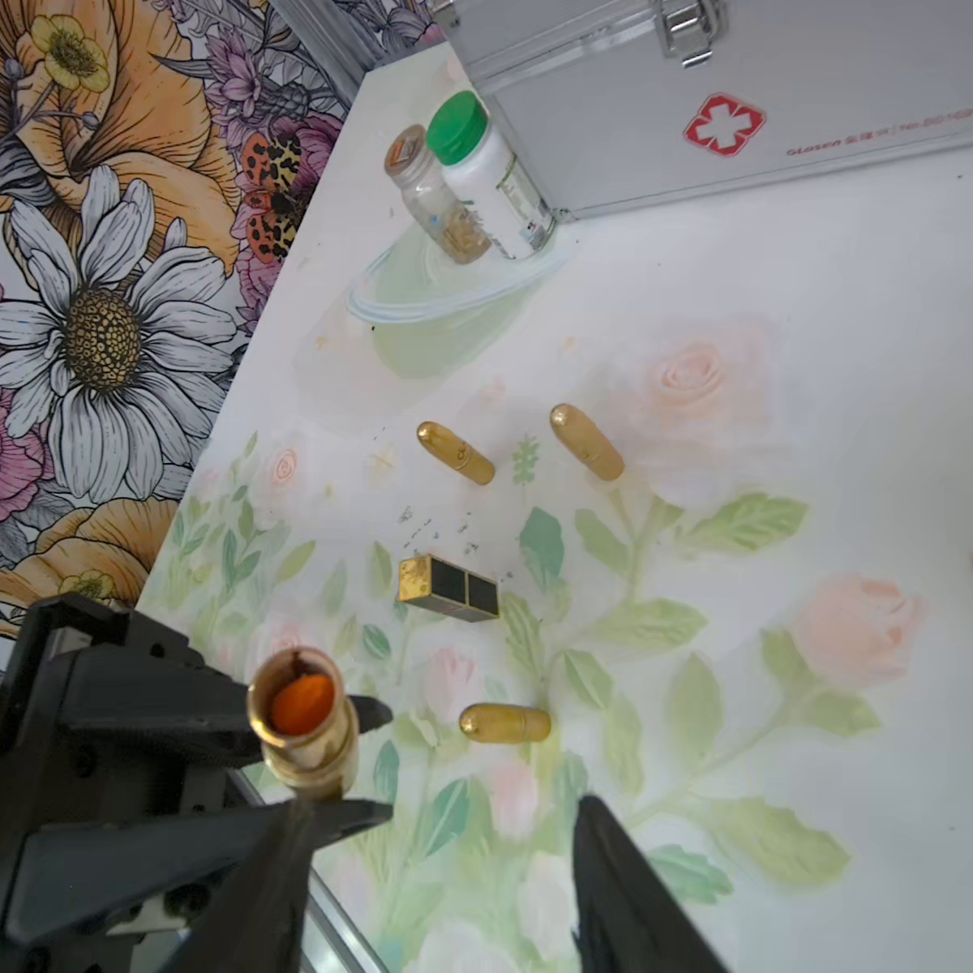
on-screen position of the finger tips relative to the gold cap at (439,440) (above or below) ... below
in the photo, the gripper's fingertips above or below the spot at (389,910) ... above
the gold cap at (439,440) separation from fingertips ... 27 cm
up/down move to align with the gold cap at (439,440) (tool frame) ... down by 3 cm
